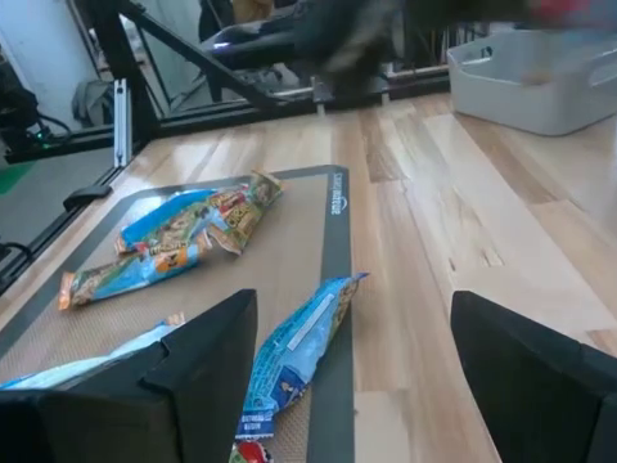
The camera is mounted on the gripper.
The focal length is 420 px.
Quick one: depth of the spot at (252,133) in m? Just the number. 0.685
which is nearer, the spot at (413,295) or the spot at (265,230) spot at (413,295)
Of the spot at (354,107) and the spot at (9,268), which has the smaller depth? spot at (9,268)
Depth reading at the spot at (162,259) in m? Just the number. 0.363
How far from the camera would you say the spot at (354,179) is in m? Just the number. 0.474
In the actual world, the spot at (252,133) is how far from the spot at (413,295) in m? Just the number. 0.467
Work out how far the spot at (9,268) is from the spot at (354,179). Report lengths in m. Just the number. 0.378
